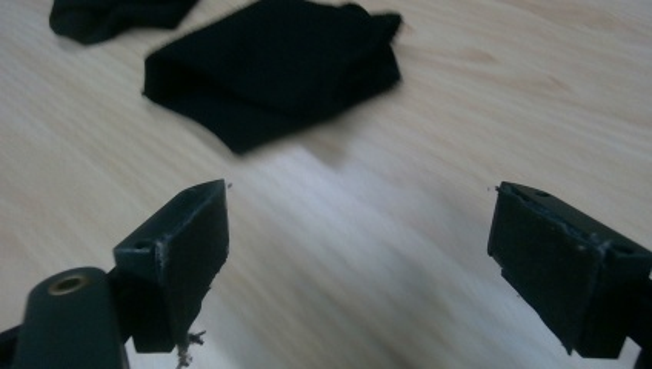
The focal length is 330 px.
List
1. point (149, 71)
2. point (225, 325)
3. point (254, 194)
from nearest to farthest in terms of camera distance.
point (225, 325) < point (254, 194) < point (149, 71)

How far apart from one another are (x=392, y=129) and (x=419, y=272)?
70 mm

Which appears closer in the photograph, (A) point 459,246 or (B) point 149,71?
(A) point 459,246

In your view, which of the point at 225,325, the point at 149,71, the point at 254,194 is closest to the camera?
the point at 225,325

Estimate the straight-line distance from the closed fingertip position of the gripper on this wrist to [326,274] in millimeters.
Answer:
33

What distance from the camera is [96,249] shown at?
0.468 ft

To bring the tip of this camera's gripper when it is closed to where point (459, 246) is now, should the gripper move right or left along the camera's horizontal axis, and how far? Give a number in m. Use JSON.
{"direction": "right", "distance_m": 0.044}

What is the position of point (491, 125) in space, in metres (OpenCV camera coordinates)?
(0.079, -0.029, 0.158)

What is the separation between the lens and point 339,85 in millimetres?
163

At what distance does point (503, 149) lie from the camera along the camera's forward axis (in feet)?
0.496

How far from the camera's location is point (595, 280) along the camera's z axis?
0.062 meters

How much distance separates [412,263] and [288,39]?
0.127 m

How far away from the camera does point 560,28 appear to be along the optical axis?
0.188 meters

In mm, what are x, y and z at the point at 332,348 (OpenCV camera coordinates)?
(3, 57, 117)

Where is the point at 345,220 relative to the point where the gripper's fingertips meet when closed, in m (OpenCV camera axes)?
(0.000, 0.007, 0.028)

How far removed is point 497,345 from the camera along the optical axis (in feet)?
0.371

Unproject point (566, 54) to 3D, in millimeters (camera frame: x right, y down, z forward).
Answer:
(130, -70, 177)

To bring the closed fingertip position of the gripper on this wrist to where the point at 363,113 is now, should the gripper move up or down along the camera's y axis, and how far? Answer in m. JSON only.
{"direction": "up", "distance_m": 0.045}

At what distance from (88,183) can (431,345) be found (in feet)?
0.551

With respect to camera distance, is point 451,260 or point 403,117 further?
point 403,117

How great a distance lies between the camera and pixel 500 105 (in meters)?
0.164

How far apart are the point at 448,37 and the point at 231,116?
13.0 centimetres

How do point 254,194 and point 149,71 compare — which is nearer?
point 254,194

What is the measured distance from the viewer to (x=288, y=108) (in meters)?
0.160

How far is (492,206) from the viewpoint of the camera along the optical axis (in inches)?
5.43

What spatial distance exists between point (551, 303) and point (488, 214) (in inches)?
2.68

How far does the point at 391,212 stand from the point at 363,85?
0.228ft
